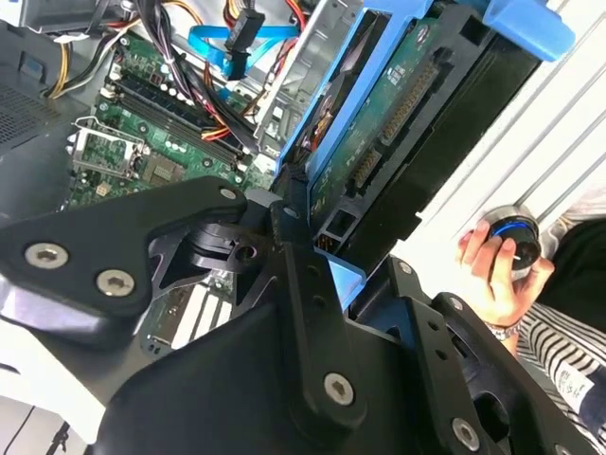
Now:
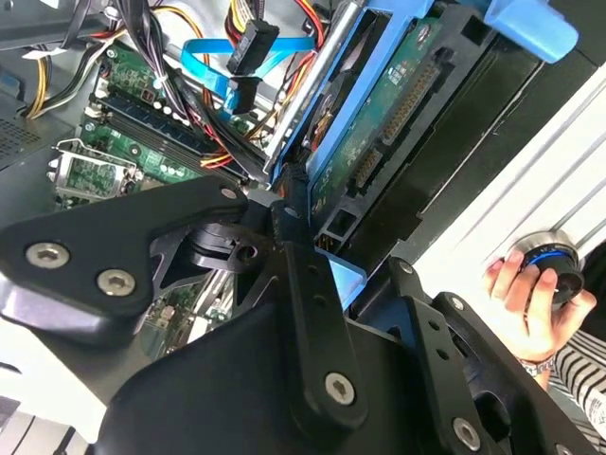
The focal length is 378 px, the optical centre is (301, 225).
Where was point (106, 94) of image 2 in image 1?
[119, 76]
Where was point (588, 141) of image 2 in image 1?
[544, 124]
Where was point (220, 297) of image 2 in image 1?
hidden
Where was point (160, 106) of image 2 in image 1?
[166, 88]
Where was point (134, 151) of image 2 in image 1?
[143, 128]
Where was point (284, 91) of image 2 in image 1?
[273, 73]
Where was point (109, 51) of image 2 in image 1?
[122, 39]
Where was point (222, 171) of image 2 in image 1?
[221, 146]
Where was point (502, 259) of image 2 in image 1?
[471, 231]
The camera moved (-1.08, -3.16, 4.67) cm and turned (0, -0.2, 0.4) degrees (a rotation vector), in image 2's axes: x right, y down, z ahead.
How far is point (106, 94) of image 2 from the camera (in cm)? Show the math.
Same point in image 1: (119, 76)
Lens distortion: small
Corrected for the turn = (119, 76) rotated by (0, 0.2, -0.4) degrees = (120, 78)
Shift in y = 78 - 94 = -16 px
Pixels from centre = 78 - 225 = -147 px
Depth = (focal length * move down - pixels from centre * move ahead) / shift = (378 * (-3.16) - (-147) * 4.67) / (-16) = (-1194.48 - (-686.49)) / (-16) = -507.99 / (-16) = 31.7 cm
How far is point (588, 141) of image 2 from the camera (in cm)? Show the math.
Same point in image 1: (544, 124)
Lens distortion: small
Corrected for the turn = (544, 124) rotated by (0, 0.2, -0.4) degrees = (545, 122)
Shift in x = 545 - 588 = -43 px
Pixels from centre = 545 - 301 = 244 px
Depth = (focal length * move right - pixels from centre * move ahead) / shift = (378 * (-1.08) - 244 * 4.67) / (-43) = (-408.24 - 1139.48) / (-43) = -1547.72 / (-43) = 36.0 cm
